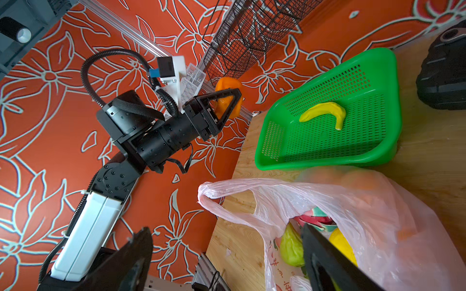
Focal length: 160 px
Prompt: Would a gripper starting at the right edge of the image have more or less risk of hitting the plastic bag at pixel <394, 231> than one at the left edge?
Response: More

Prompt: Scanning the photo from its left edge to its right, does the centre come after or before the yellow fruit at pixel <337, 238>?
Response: Before

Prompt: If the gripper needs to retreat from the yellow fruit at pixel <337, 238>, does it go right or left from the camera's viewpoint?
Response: Left

